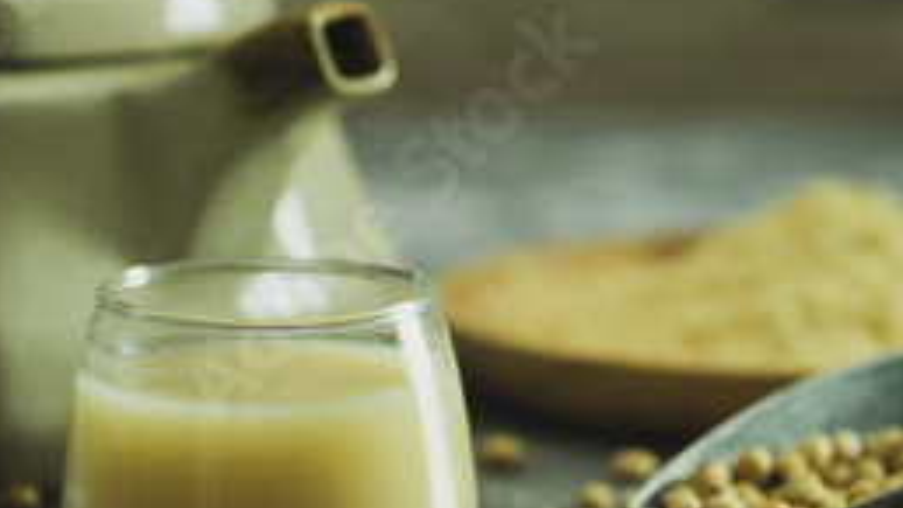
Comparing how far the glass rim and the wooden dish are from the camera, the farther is the wooden dish.
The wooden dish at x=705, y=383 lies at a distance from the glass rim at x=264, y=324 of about one hundred fifty-three millimetres.
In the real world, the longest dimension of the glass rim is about sixty millimetres.
